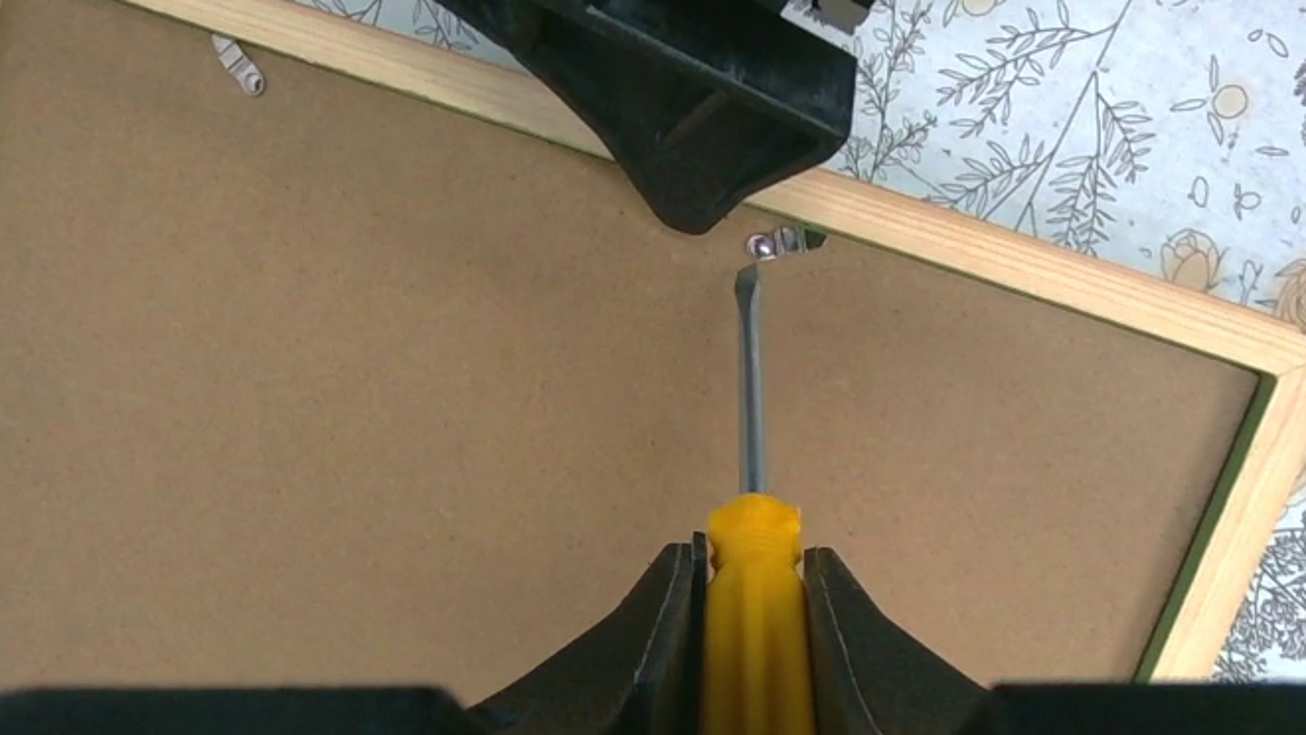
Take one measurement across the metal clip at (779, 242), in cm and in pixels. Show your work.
True span ≈ 2.3 cm
Edges: (747, 249), (822, 233)
Span in pixels = √((822 - 747)² + (249 - 233)²) = 77 px
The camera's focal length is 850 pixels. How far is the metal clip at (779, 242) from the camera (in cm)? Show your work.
Depth = focal length × true span / span in pixels = 850 × 2.3 / 77 = 25.4 cm
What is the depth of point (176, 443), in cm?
28.1
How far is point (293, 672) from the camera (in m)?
0.287
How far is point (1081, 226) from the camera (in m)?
0.249
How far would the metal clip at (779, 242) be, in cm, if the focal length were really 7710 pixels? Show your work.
Depth = focal length × true span / span in pixels = 7710 × 2.3 / 77 = 230.3 cm
